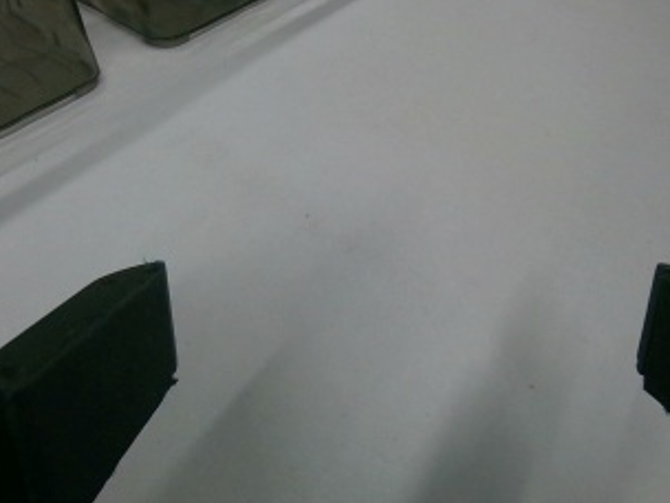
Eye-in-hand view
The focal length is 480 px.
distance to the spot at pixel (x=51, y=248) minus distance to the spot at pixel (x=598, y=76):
-0.075m
